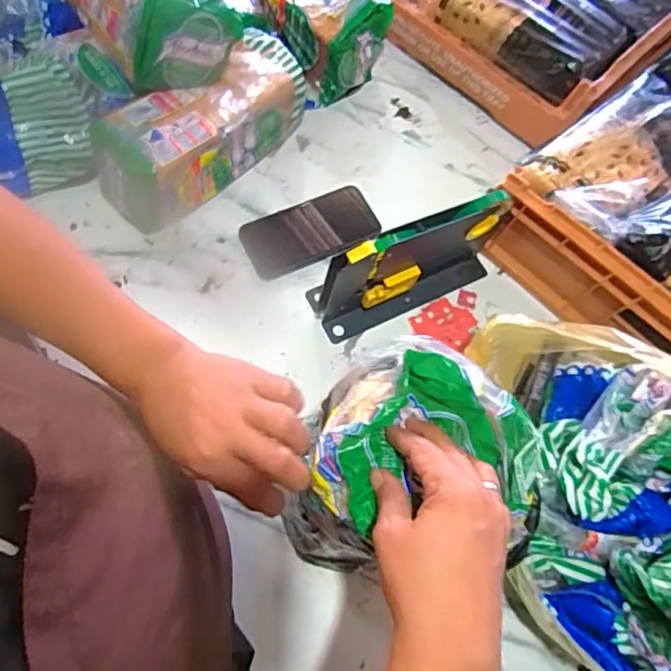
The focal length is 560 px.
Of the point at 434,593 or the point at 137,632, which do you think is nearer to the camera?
the point at 137,632

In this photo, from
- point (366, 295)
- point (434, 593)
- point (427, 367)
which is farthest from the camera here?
point (366, 295)

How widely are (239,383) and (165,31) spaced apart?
16.77 inches

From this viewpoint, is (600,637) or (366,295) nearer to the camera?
(600,637)

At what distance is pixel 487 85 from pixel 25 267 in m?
0.67

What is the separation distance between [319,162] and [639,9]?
457 millimetres

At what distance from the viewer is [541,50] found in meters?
0.72

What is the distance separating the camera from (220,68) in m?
0.64

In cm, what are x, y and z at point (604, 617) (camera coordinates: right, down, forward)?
(21.5, 22.8, 51.9)

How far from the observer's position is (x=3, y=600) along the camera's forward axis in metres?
0.20

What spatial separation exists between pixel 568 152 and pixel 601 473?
33.6 cm

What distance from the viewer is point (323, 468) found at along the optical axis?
38.1 cm

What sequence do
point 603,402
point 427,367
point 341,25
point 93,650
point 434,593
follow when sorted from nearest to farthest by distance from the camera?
1. point 93,650
2. point 434,593
3. point 427,367
4. point 603,402
5. point 341,25

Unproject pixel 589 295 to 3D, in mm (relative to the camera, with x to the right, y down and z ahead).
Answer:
(286, -51, 697)

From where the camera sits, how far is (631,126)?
0.65 metres

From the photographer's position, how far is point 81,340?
34.6cm

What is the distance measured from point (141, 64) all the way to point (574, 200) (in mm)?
483

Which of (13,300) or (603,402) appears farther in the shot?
(603,402)

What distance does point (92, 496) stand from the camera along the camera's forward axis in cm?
25.1

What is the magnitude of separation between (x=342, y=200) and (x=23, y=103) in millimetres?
395

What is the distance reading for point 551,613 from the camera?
0.51 meters

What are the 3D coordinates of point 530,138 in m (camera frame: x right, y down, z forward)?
(0.254, -0.268, 0.781)

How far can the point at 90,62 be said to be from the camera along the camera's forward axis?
1.986ft
